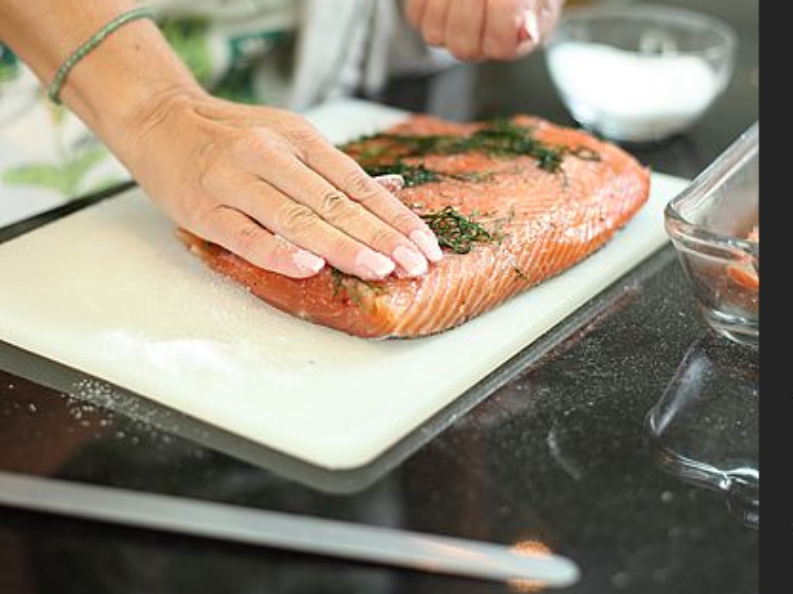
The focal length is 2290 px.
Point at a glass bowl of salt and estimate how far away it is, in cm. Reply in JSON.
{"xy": [640, 69], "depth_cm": 142.4}
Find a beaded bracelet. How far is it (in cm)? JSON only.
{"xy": [90, 48], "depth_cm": 122.9}
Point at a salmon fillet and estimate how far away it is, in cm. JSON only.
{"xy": [475, 222], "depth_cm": 119.0}
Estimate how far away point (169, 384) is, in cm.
108.9
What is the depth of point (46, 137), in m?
1.379
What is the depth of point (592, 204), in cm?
123.6
